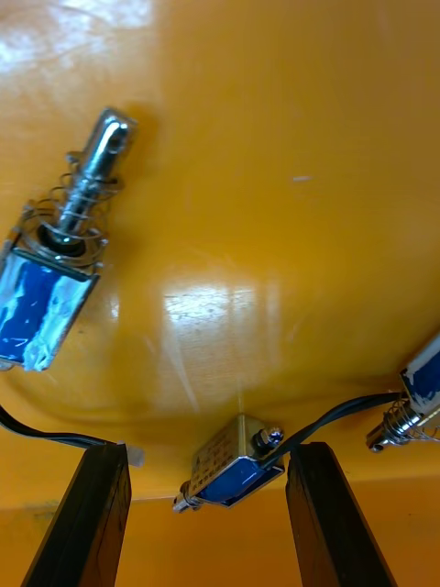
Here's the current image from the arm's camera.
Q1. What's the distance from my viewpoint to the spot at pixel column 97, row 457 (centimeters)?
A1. I'd say 9.2 cm.

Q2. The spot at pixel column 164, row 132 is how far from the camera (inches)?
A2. The camera is 2.4 in from the spot at pixel column 164, row 132.

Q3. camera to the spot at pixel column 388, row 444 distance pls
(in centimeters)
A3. Roughly 9.8 cm.

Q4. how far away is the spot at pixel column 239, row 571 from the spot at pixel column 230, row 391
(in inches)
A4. The distance is about 2.7 in.

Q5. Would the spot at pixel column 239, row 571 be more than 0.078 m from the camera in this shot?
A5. Yes

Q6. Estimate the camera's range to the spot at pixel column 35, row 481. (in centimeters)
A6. That's 13.6 cm.

